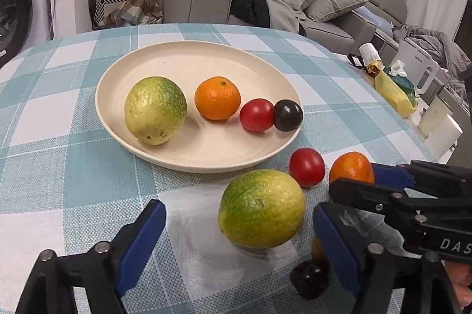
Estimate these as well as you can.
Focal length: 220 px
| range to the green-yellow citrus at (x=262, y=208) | 4.1 inches. |
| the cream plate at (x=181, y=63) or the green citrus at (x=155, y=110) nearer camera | The green citrus. |
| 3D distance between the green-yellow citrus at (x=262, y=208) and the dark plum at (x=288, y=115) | 3.6 inches. |
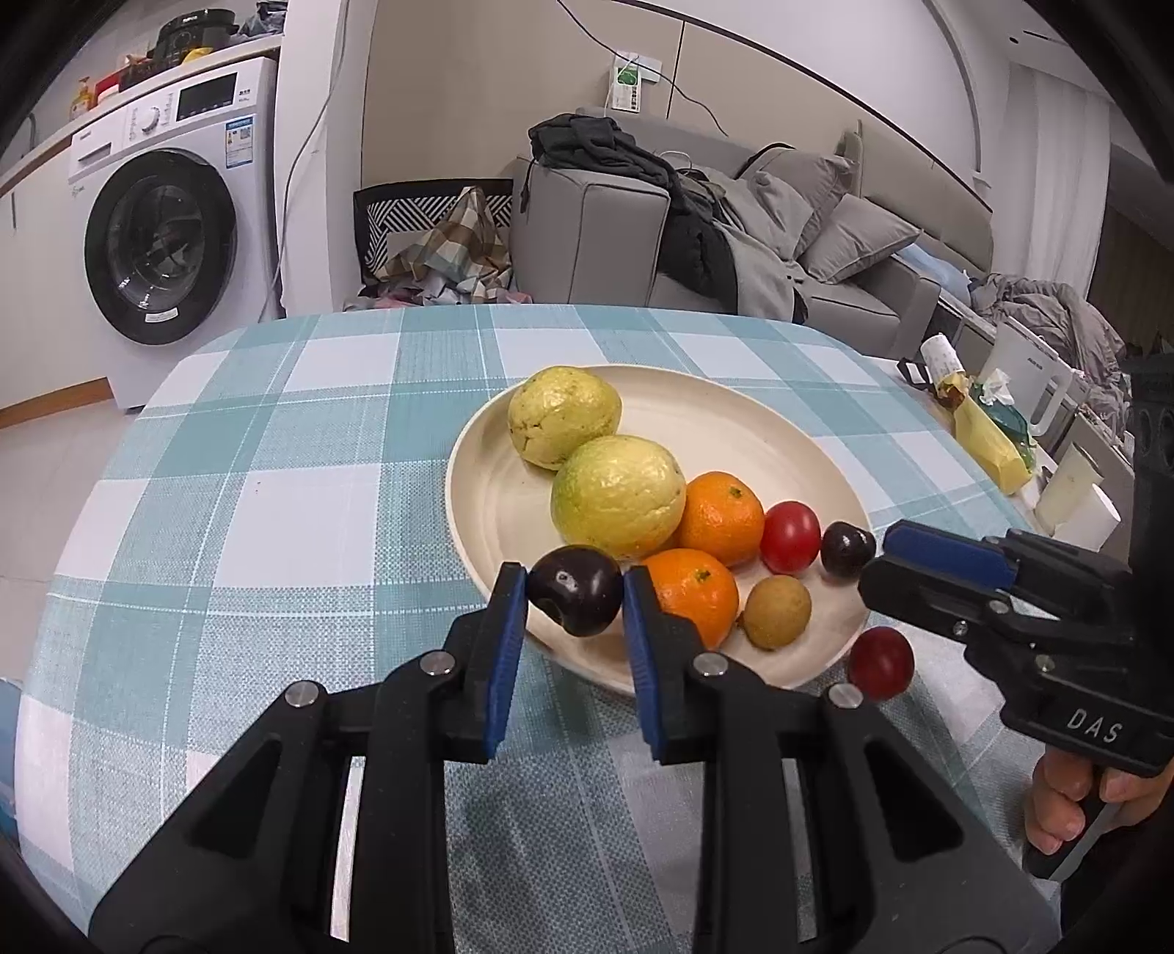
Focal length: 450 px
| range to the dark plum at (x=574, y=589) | 4.4 inches. |
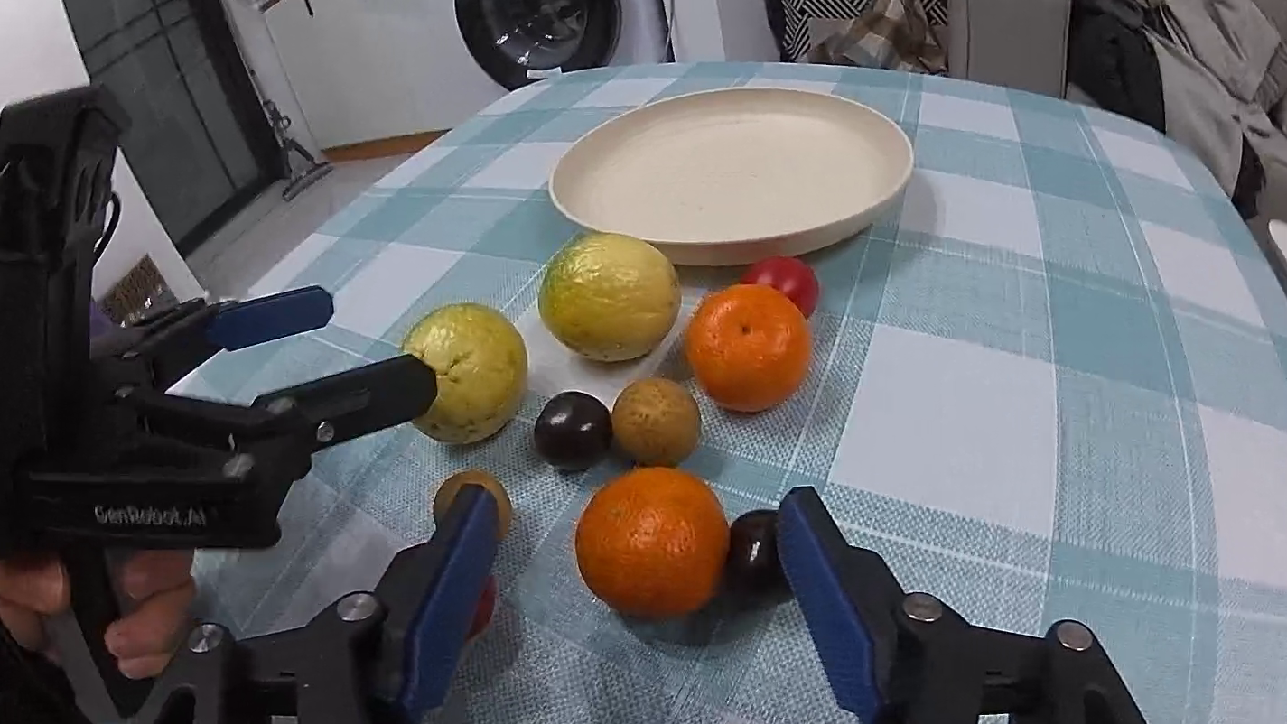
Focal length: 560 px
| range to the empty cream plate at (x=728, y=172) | 12.0 inches. |
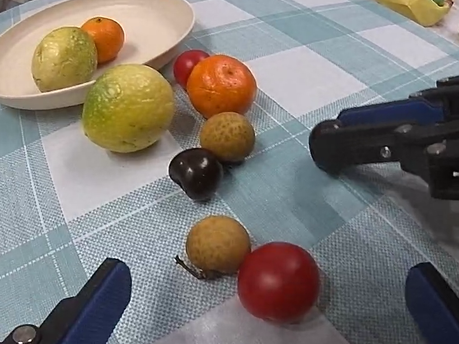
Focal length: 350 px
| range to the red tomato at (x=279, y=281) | 4.5 inches. |
